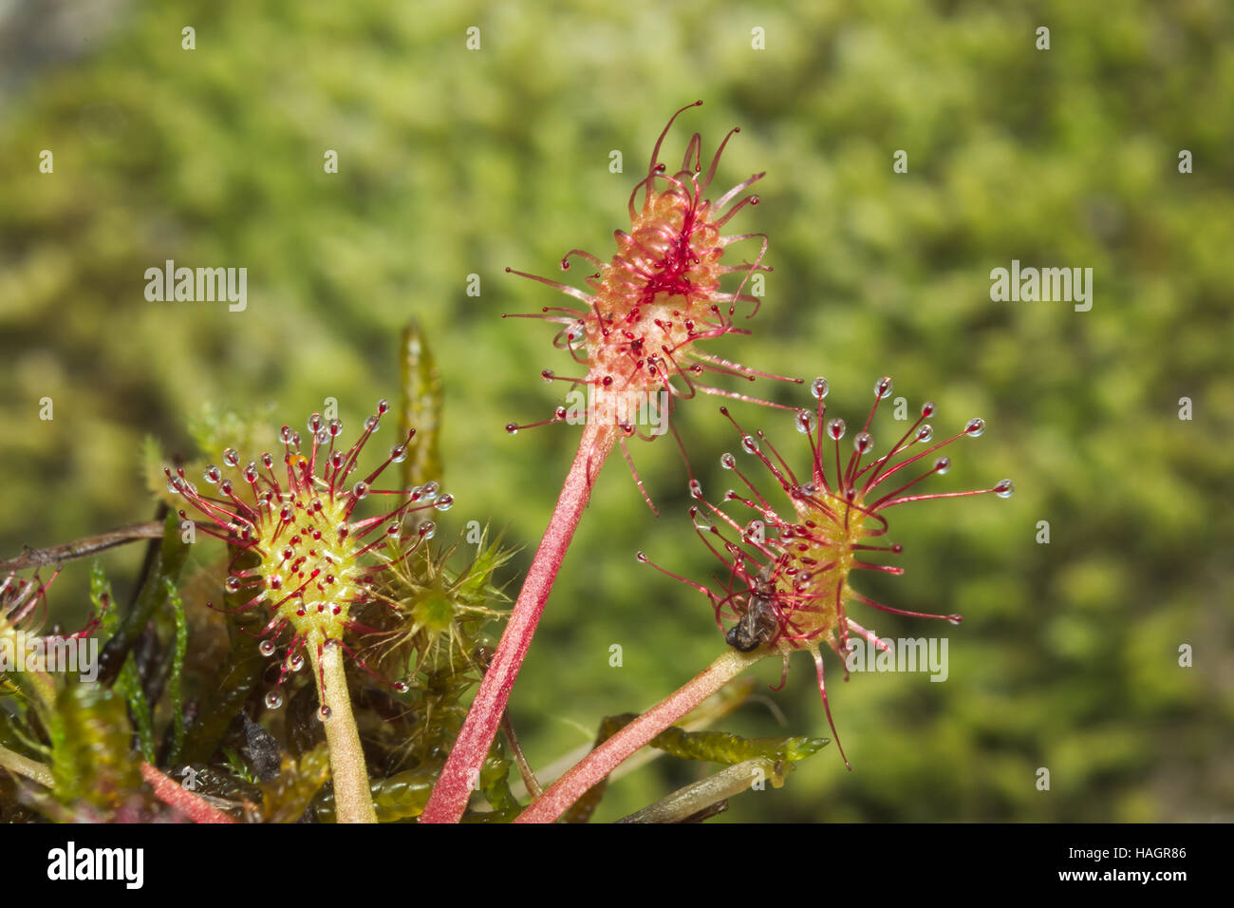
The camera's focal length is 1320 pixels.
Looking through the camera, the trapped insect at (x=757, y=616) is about 0.064 m away.
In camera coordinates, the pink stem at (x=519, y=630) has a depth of 0.065 m.
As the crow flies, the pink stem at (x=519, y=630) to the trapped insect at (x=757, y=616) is 0.012 m.
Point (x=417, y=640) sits 0.078 m from the camera.
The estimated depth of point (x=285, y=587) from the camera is 0.065 m.
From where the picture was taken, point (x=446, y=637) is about 0.079 m away.
